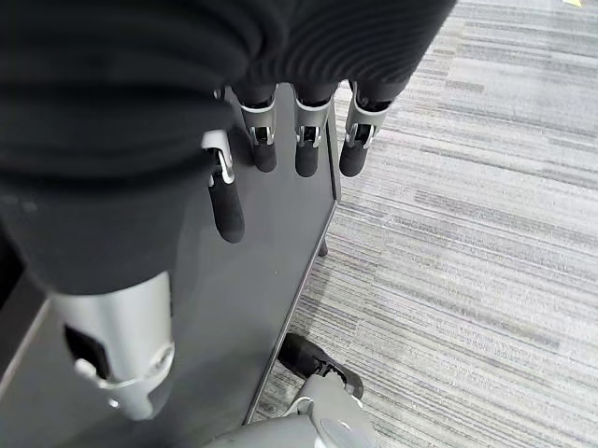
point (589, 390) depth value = 49 cm
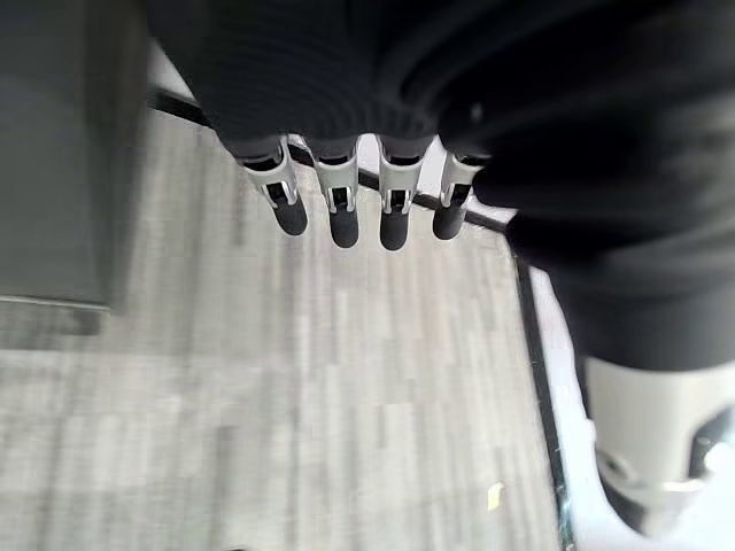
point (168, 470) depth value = 52 cm
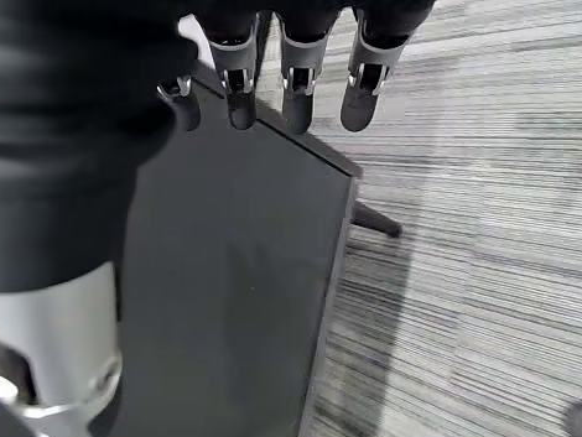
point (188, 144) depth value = 28 cm
